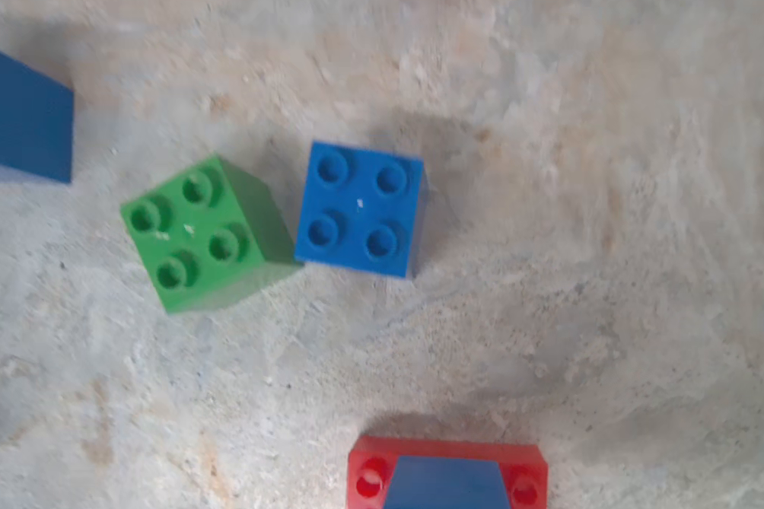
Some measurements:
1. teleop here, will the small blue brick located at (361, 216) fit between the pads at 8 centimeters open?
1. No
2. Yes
2
